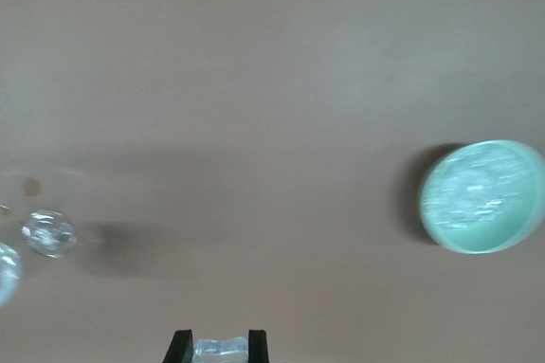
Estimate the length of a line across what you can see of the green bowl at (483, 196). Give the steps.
Actual span ≈ 13.2 cm
Opposite edges: (481, 142), (481, 253)
Span in pixels = 253 - 142 = 111 px
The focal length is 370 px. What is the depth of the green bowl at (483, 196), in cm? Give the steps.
Depth = focal length × actual span / span in pixels = 370 × 13.2 / 111 = 44.0 cm
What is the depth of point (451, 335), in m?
0.528
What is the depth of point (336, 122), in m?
0.452
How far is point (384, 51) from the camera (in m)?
0.428
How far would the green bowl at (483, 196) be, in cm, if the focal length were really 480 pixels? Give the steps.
Depth = focal length × actual span / span in pixels = 480 × 13.2 / 111 = 57.1 cm
